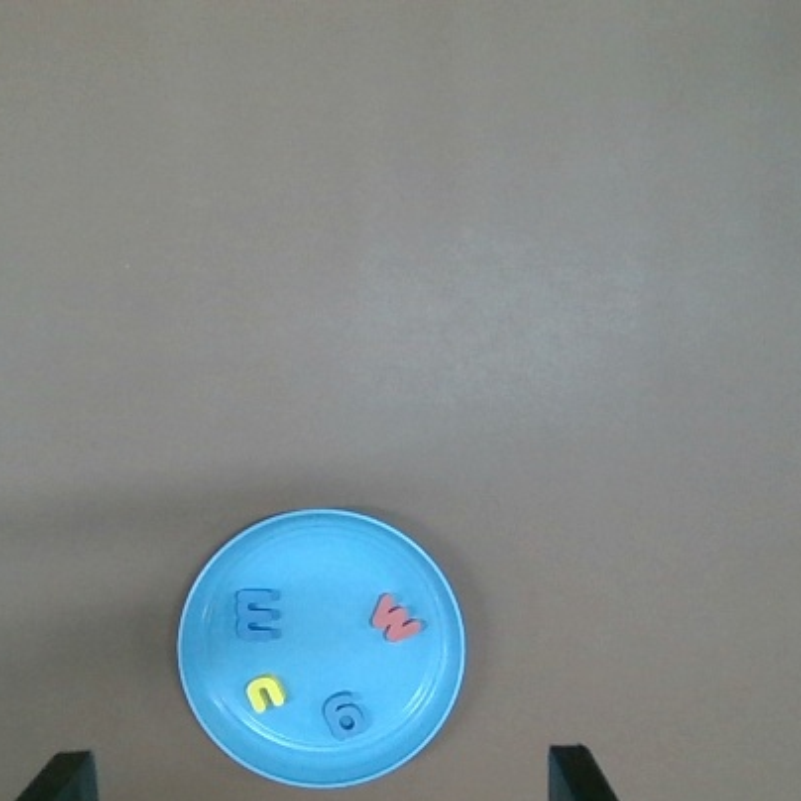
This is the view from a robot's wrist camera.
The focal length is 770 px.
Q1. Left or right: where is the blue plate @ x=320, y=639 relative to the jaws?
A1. left

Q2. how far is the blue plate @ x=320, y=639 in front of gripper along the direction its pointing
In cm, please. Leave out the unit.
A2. 37.4

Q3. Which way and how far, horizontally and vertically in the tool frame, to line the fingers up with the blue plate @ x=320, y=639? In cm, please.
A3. left by 2.5, down by 9.8

